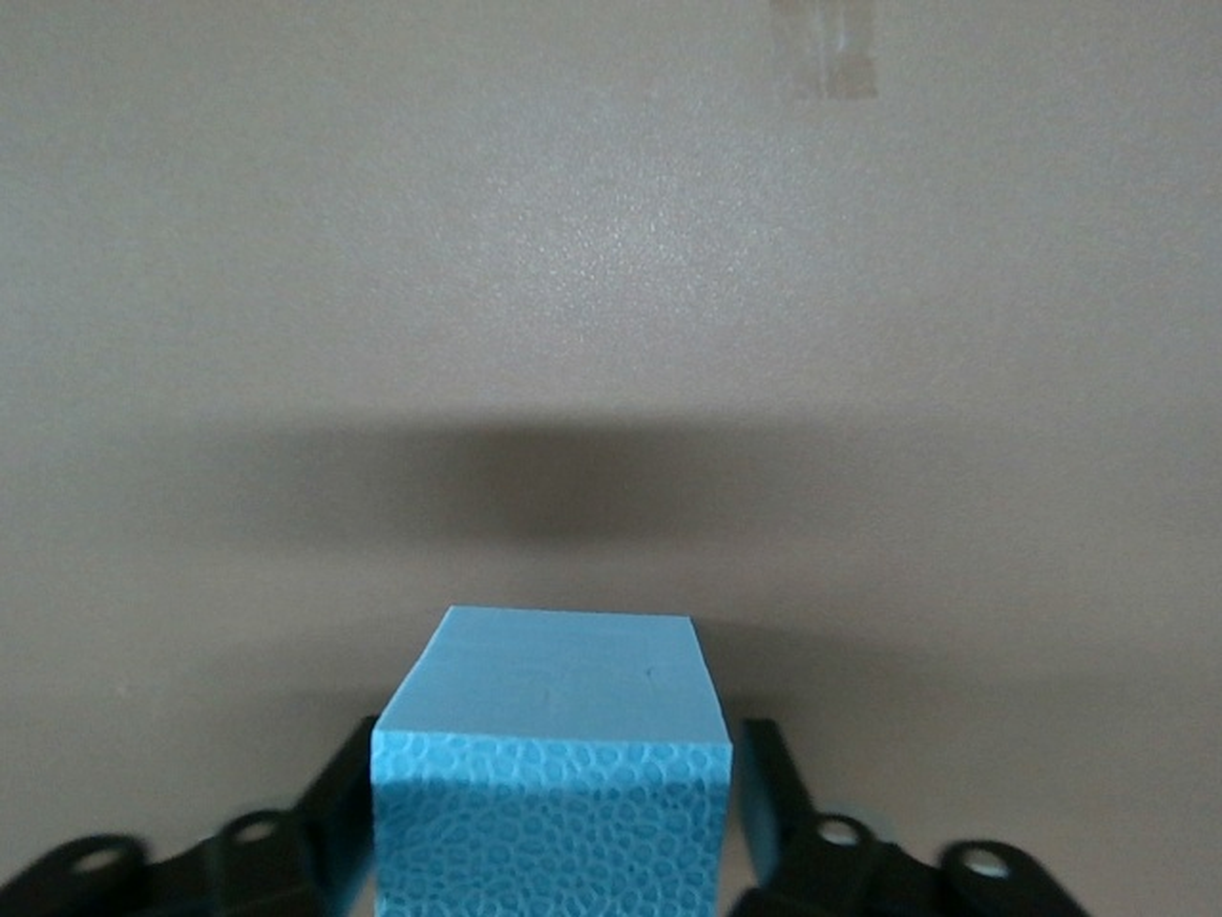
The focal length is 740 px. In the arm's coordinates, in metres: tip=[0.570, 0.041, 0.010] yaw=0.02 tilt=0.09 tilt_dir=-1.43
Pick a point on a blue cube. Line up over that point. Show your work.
Blue cube: pixel (554, 763)
Spot straight below the gripper: (570, 746)
Error right in the picture ~ -0.001 m
Error up in the picture ~ 0.016 m (as if seen from straight overhead; perspective puts the point's pixel below the landing spot)
Picture right, in the arm's axes = (cos(yaw), sin(yaw)) = (cos(0.02), sin(0.02)) = (1.000, 0.020)
Picture up, in the arm's axes = (-sin(yaw), cos(yaw)) = (-0.020, 1.000)
Move = error right * picture right + error up * picture up = -0.001 * (1.000, 0.020) + 0.016 * (-0.020, 1.000) = (-0.001, 0.016) m
Goal = tip + move = (0.570, 0.041) + (-0.001, 0.016) = (0.569, 0.057) m
Length of the move = sqrt((-0.001)**2 + 0.016**2) = 0.016 m
Already lined up (within 0.02 m)? 0.016 < 0.02, so yes
